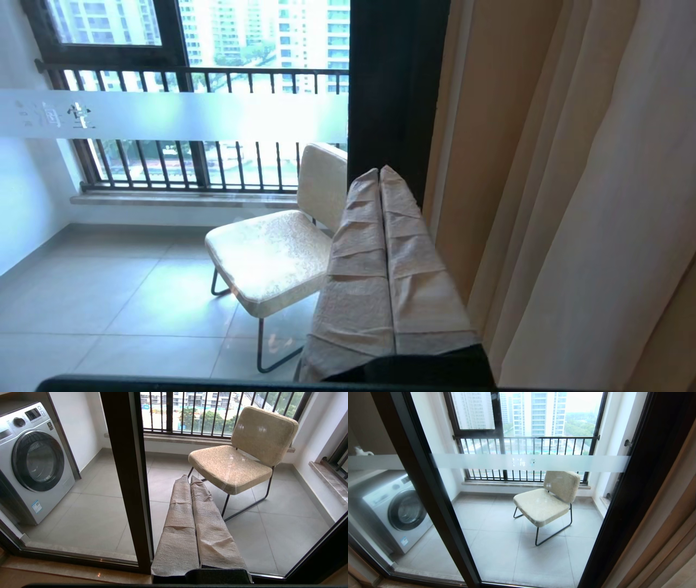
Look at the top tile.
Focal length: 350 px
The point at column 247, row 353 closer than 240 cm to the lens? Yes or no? Yes.
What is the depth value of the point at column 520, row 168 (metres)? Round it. Approx. 0.38 m.
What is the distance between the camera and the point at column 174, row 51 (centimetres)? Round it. Approx. 181 cm.
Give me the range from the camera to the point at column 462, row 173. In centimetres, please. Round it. Approx. 41 cm.
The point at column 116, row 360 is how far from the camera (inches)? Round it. Approx. 57 in.
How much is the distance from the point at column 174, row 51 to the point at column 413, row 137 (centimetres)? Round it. Approx. 182 cm.
